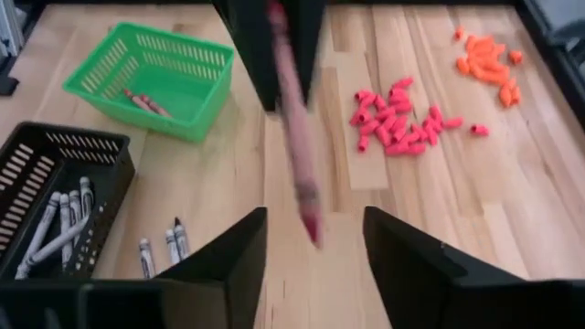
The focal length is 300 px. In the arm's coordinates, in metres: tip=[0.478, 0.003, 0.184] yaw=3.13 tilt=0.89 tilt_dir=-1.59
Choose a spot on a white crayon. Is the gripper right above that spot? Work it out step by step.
White crayon: at (23, 270)
Going straight down, the gripper lands at: (299, 289)
Offset right in the picture: about -0.248 m
Offset up in the picture: about 0.011 m
Picture right, in the arm's axes = (cos(yaw), sin(yaw)) = (cos(3.13), sin(3.13)) = (-1.000, 0.012)
Picture up, in the arm's axes = (-sin(yaw), cos(yaw)) = (-0.012, -1.000)
Move = offset right * picture right + offset up * picture up = -0.248 * (-1.000, 0.012) + 0.011 * (-0.012, -1.000) = (0.248, -0.014) m
Target = tip + move = (0.478, 0.003) + (0.248, -0.014) = (0.726, -0.011) m
Distance to move = sqrt(0.248^2 + (-0.014)^2) = 0.248 m
Lined up (within 0.02 m)? 0.248 >= 0.02, so no
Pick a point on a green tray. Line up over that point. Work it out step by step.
Green tray: at (149, 60)
Going straight down, the gripper lands at: (299, 289)
Offset right in the picture: about -0.194 m
Offset up in the picture: about 0.272 m
Picture right, in the arm's axes = (cos(yaw), sin(yaw)) = (cos(3.13), sin(3.13)) = (-1.000, 0.012)
Picture up, in the arm's axes = (-sin(yaw), cos(yaw)) = (-0.012, -1.000)
Move = offset right * picture right + offset up * picture up = -0.194 * (-1.000, 0.012) + 0.272 * (-0.012, -1.000) = (0.191, -0.274) m
Target = tip + move = (0.478, 0.003) + (0.191, -0.274) = (0.669, -0.271) m
Distance to move = sqrt(0.191^2 + (-0.274)^2) = 0.334 m
Lined up before the move (within 0.02 m)? 0.334 >= 0.02, so no
